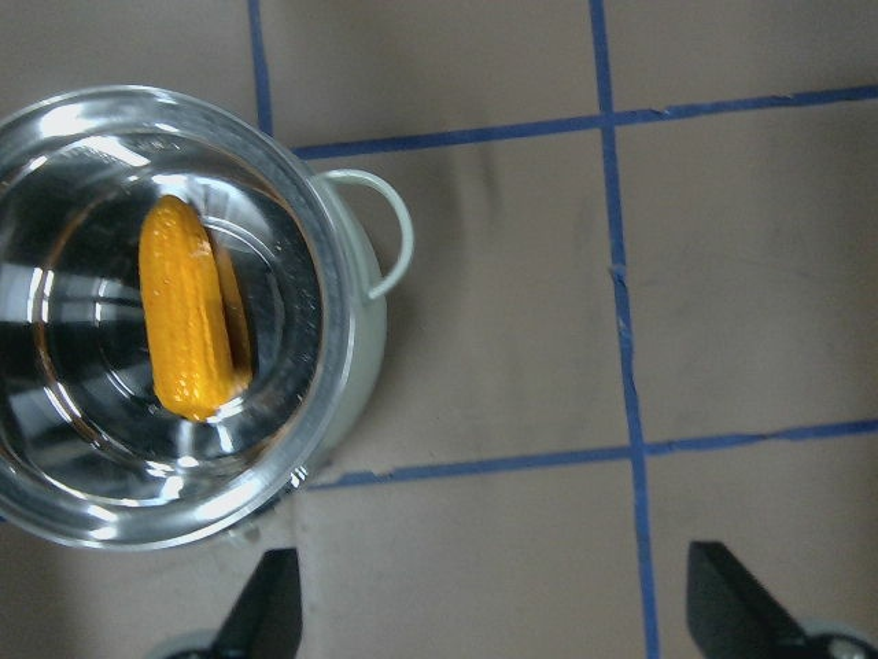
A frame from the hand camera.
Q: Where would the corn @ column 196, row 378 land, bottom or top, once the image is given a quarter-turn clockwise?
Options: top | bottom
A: top
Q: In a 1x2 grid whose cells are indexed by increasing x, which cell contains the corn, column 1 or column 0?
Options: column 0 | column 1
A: column 0
